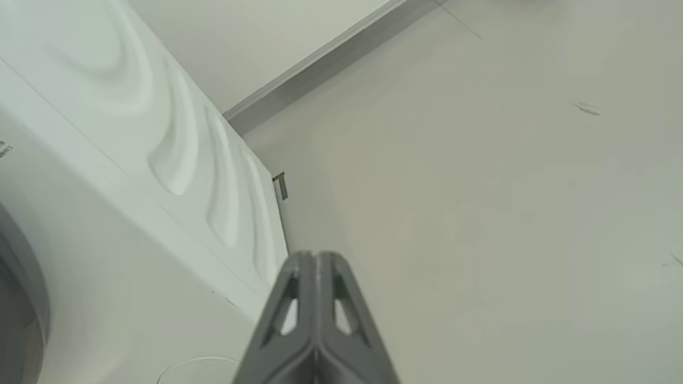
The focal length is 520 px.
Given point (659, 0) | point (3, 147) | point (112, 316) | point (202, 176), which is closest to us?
point (3, 147)

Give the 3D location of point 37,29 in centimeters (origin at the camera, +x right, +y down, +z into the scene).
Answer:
(-29.2, -15.7, 49.4)

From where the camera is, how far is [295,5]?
108.8 centimetres

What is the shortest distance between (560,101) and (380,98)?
0.37 metres

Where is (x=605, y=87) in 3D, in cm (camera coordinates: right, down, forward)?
(36.6, -14.3, 78.2)

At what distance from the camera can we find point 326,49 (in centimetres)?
115.7

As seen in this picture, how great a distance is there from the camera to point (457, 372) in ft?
1.88

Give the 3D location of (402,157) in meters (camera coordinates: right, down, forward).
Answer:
(0.100, -0.056, 0.905)

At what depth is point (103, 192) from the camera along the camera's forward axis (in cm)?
44.9

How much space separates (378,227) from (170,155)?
0.34 m

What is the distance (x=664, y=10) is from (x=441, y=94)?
342 mm

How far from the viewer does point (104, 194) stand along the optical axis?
1.478ft

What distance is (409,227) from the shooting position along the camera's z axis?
777 millimetres

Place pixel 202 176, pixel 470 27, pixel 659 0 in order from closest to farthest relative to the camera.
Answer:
pixel 202 176, pixel 659 0, pixel 470 27

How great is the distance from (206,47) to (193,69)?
0.176 ft

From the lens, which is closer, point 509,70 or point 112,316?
point 112,316

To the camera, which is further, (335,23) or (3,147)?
(335,23)

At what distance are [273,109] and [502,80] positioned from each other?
1.918 ft

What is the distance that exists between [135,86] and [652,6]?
29.98 inches

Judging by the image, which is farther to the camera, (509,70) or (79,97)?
(509,70)

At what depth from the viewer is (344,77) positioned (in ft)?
4.02

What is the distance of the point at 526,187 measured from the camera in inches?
28.45

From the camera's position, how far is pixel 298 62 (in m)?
1.15
